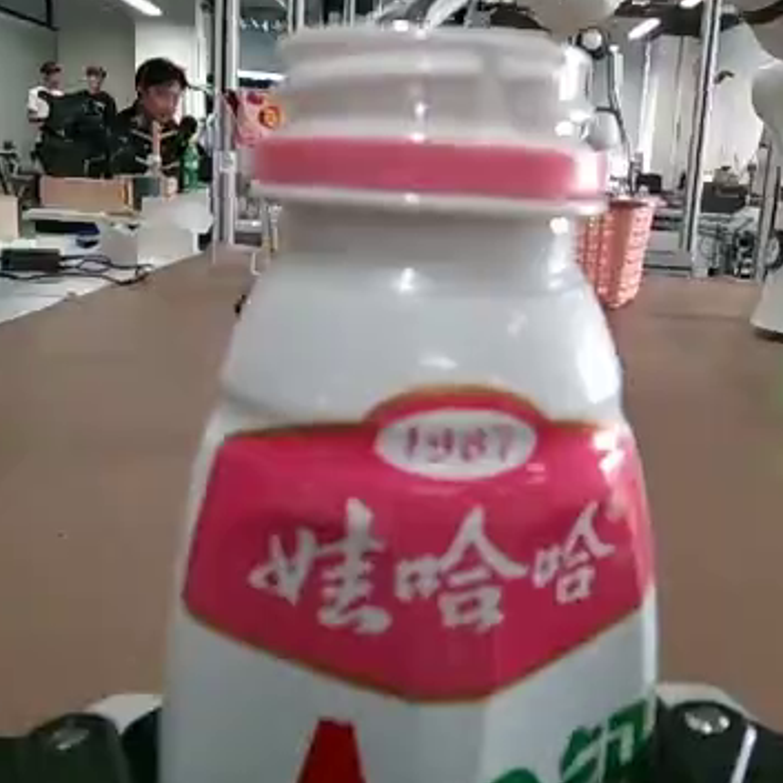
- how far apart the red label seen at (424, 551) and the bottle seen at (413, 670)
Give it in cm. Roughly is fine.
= 1
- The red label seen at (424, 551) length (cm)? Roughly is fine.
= 5
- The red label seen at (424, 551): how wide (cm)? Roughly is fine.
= 3
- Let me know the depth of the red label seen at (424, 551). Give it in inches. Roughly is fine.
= 3
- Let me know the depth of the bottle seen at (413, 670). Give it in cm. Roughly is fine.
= 8
